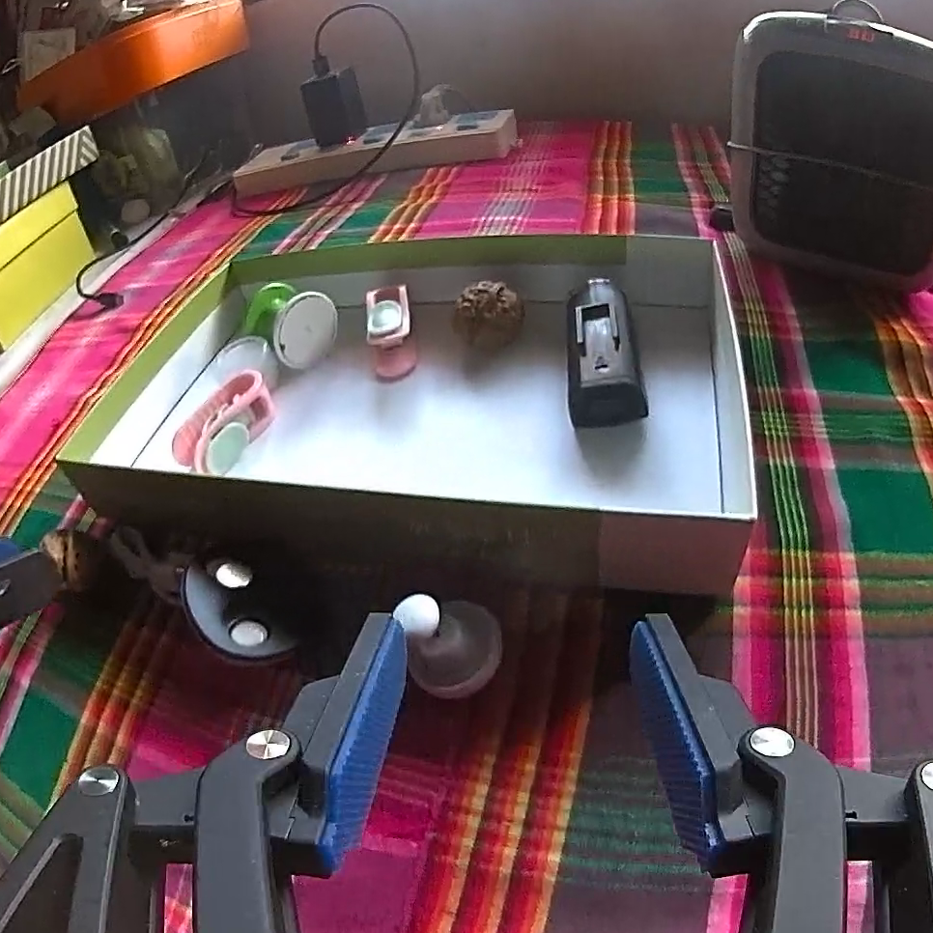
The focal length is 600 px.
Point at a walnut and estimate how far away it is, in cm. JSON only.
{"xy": [487, 318], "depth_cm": 22.7}
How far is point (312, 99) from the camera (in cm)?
41.4
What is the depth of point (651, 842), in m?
0.117
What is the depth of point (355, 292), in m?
0.274
